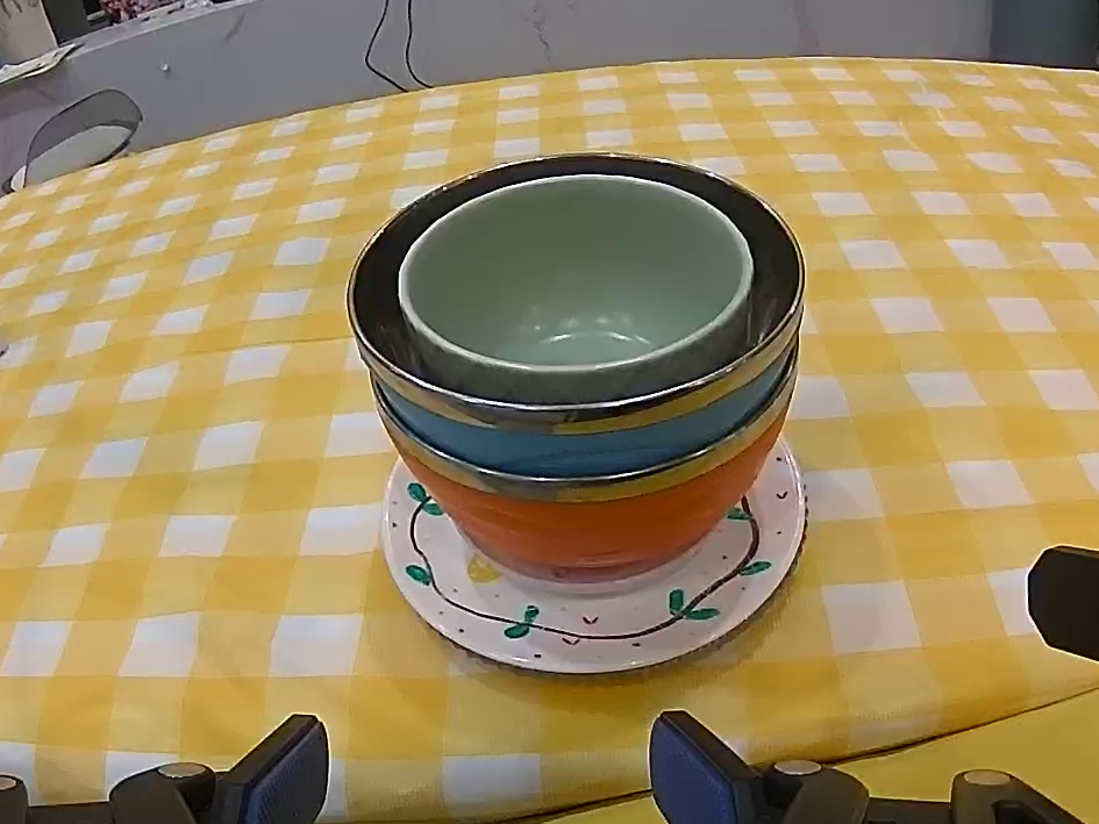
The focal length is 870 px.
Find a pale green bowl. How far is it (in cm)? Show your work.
Location: (575, 282)
Endpoints: (399, 298), (751, 279)
Size in pixels = sqrt((751 - 399)^2 + (298 - 279)^2) = 353 px
Actual size: about 9.0 cm
Distance = focal length * actual size / size in pixels = 870 * 9.0 / 353 = 22.2 cm
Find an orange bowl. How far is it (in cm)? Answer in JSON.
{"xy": [590, 521], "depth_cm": 21.4}
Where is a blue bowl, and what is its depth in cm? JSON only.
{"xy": [578, 448], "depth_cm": 19.6}
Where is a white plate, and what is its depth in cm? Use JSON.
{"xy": [592, 602], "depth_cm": 26.1}
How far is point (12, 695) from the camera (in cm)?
29.7
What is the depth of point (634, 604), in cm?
25.8
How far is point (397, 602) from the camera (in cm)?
29.7
